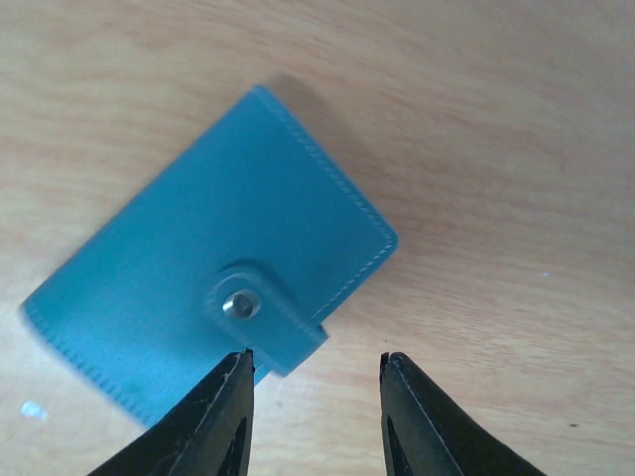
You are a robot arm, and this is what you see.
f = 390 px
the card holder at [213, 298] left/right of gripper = left
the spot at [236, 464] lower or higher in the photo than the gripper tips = lower
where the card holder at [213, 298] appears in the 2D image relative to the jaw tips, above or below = above
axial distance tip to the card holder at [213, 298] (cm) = 2.9
